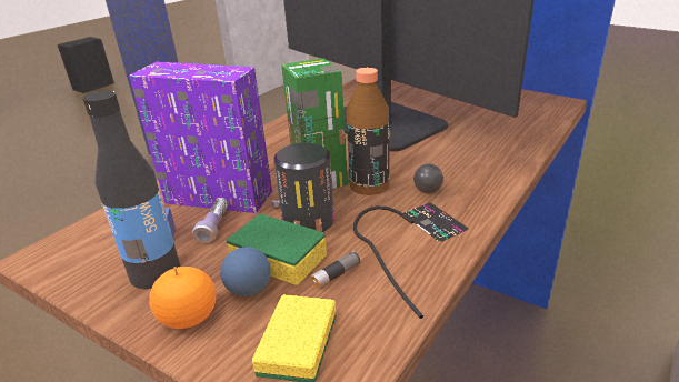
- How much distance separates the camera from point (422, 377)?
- 48.5 inches
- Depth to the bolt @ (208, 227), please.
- 26.9 inches
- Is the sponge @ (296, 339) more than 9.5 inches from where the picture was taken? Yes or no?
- Yes
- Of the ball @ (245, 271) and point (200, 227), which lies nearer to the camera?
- The ball @ (245, 271)
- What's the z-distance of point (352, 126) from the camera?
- 29.0 inches
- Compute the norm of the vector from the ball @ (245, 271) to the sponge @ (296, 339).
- 4.2 inches
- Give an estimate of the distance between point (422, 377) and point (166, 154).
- 33.0 inches
